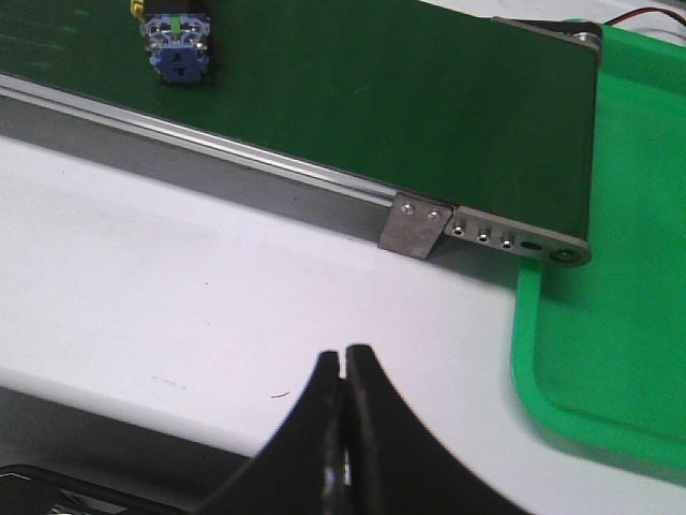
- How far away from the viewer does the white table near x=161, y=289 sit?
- Approximately 32.7 cm
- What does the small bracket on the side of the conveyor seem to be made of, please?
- The bracket seems to be made of metal.
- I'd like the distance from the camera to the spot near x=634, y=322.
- Approximately 35.2 cm
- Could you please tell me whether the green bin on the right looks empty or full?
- The part of the green bin that is in view looks empty.
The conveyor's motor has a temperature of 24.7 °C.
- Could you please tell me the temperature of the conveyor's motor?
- The conveyor's motor is at 24.7 °C.
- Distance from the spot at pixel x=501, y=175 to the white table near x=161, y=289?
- Approximately 21.6 cm
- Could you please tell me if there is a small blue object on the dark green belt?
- Yes, there is.
